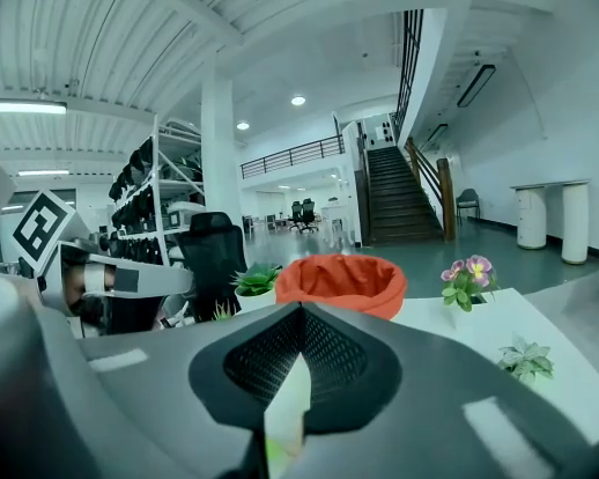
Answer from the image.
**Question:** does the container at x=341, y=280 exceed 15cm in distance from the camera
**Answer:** yep

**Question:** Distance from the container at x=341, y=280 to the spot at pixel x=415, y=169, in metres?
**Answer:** 4.300m

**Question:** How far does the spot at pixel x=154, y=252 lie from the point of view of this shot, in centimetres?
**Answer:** 117.1cm

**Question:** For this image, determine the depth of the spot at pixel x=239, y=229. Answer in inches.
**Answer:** 57.1in

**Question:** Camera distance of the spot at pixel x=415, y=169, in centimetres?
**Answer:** 334.8cm

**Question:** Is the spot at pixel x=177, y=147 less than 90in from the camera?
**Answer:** yep

